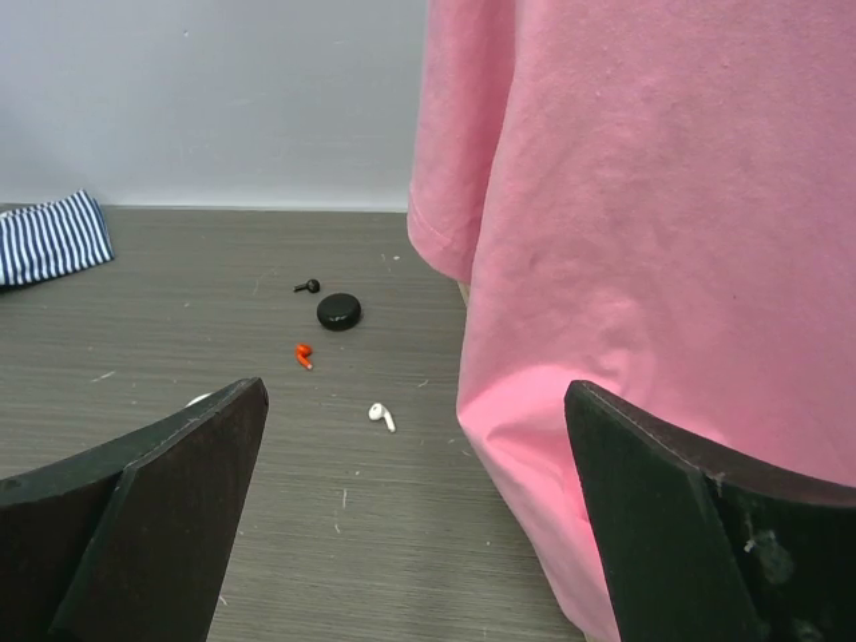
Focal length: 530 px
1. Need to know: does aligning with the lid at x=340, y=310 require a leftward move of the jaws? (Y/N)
Y
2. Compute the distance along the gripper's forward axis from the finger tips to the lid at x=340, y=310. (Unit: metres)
0.300 metres
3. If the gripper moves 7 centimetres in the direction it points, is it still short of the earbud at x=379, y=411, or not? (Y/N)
Y
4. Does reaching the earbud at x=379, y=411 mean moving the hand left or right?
Left
